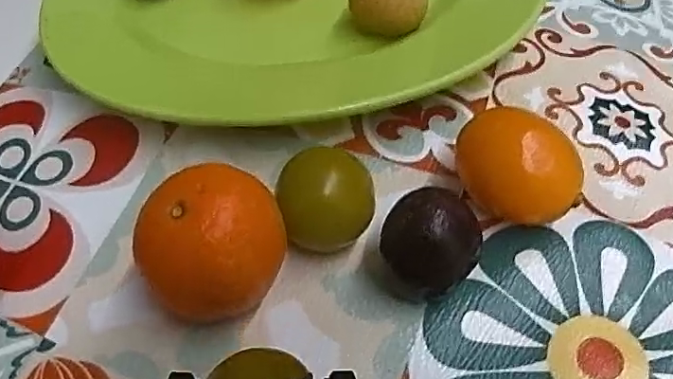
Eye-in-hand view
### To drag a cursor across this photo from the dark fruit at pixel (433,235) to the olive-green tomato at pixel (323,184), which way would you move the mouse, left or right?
Left.

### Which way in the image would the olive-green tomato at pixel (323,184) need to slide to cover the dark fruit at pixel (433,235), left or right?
Right.

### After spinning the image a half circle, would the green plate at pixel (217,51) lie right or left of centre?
Right.

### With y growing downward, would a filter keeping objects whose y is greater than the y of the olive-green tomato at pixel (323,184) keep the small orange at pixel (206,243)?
Yes.

